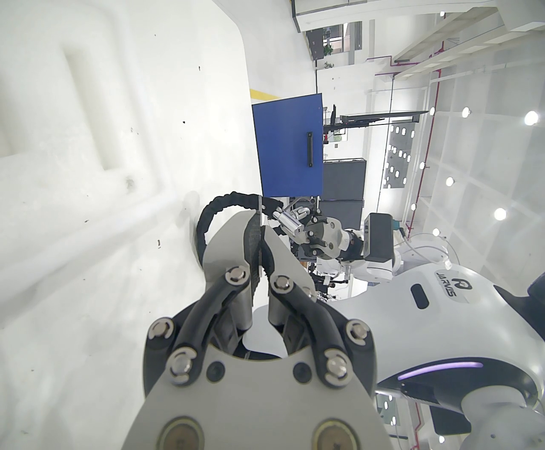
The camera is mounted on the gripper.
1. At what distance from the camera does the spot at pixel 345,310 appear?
49.9 cm
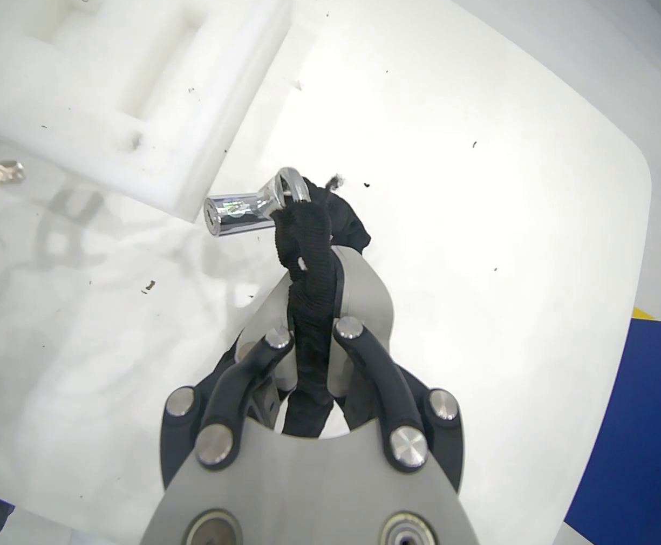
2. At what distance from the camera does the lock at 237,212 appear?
10.7 cm
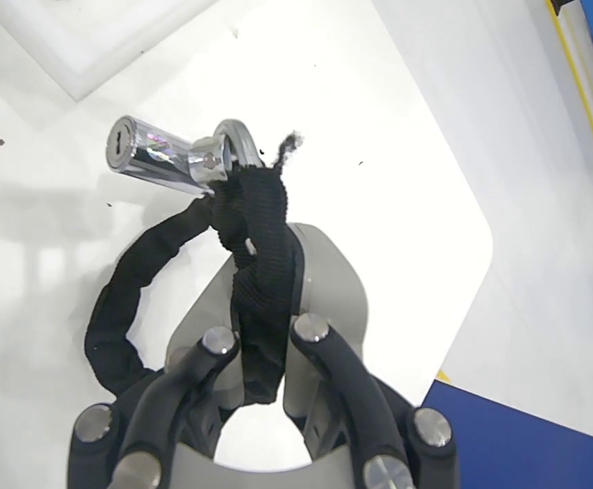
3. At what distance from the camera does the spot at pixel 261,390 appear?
10.0 cm
